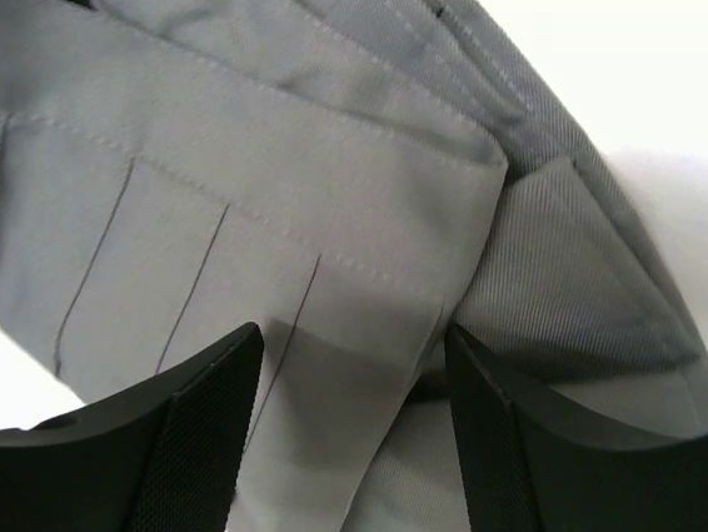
Operator: From where the camera stands, is point [140, 512] or point [347, 219] closer? Answer in JSON.
Robot: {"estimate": "point [140, 512]"}
Operator: Quick one: point [109, 303] or point [632, 26], which is farther out from the camera? Answer in JSON.
Robot: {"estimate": "point [109, 303]"}
Operator: the depth at point [420, 463] (centimeters)? Answer in JSON.
Robot: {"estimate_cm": 16.3}
Operator: Please report the distance between the lens and point [364, 15]. I need it in centimeters. Answer in JSON.
Robot: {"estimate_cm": 13.5}
Operator: Would point [79, 433] be more than 10 centimetres from the camera in this shot? Answer in JSON.
Robot: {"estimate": false}
